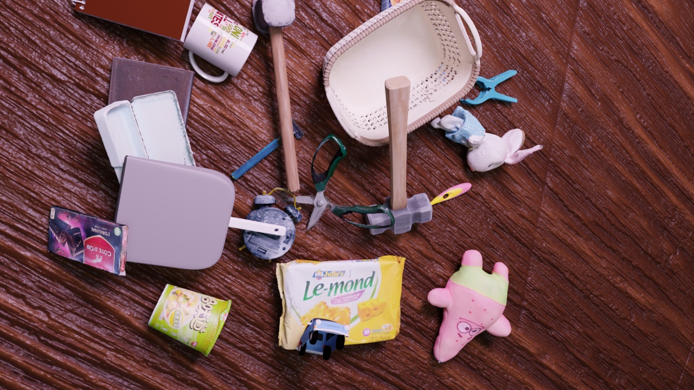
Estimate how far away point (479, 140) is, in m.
0.890
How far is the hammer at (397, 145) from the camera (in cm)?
81.9
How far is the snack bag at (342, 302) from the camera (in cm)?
91.0
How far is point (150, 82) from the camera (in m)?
0.763
